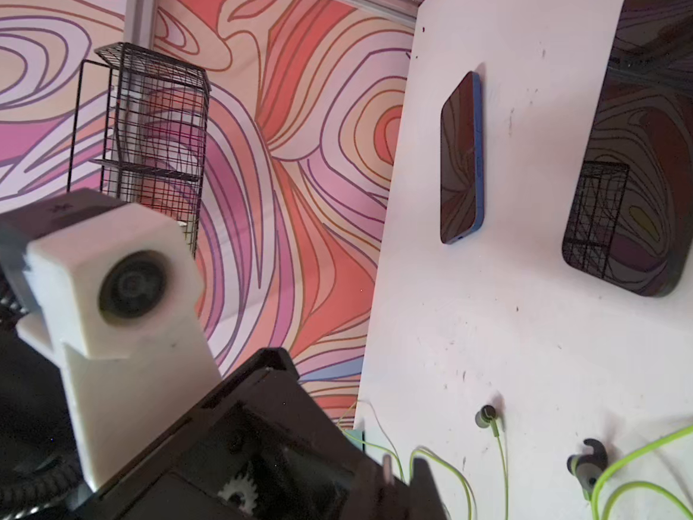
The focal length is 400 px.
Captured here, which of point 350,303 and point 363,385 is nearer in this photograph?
point 363,385

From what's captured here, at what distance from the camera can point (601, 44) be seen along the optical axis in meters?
0.226

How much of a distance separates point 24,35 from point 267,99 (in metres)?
0.298

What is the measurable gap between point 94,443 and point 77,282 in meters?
0.054

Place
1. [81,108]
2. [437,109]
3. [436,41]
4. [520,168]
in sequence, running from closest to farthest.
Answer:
[520,168] < [437,109] < [436,41] < [81,108]

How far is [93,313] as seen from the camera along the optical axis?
0.113 meters

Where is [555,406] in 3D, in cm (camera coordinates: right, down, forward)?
(12.7, 8.3, 22.9)

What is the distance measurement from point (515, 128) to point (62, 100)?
58.5 cm

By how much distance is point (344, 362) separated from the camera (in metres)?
0.702

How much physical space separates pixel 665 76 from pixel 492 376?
212 millimetres

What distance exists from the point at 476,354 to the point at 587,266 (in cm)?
13.6

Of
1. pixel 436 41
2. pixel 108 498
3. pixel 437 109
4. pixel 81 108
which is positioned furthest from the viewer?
pixel 81 108

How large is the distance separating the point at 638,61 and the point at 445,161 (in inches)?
8.89

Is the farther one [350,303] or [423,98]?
[350,303]

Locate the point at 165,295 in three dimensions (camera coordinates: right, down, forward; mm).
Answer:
(-54, 10, 130)

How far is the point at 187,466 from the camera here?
135 mm

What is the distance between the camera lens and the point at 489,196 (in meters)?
0.332

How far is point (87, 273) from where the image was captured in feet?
0.360

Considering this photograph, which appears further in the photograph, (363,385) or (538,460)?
(363,385)

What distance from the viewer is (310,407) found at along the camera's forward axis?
5.90 inches

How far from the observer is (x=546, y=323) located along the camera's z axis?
0.246 metres

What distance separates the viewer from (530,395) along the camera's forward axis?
0.828 feet

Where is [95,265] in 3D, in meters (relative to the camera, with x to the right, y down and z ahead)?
(-0.063, 0.001, 0.111)
